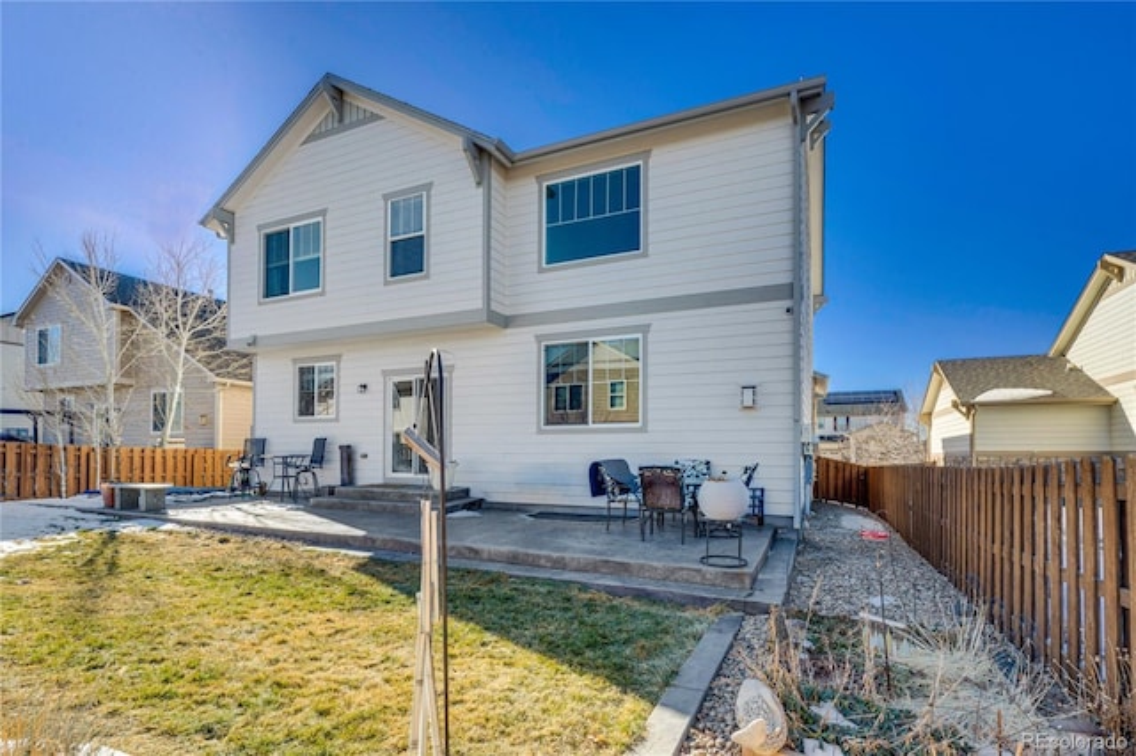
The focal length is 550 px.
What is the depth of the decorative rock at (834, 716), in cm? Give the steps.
Edges: (822, 701), (853, 730)
Real span ≈ 19.3 cm
Apparent span = √((853 − 822)² + (730 − 701)²) = 42 px
Distance = focal length × real span ÷ apparent span = 550 × 19.3 ÷ 42 = 252.7 cm
